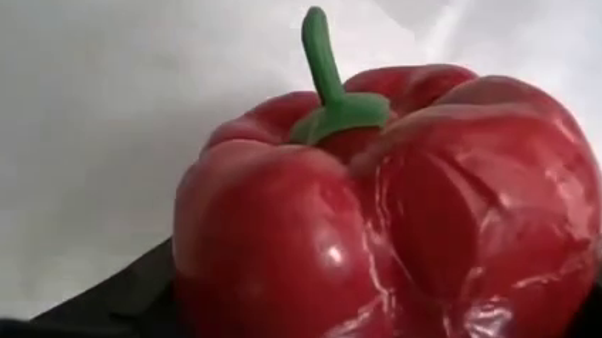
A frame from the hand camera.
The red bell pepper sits 44 millimetres from the gripper's fingertips.
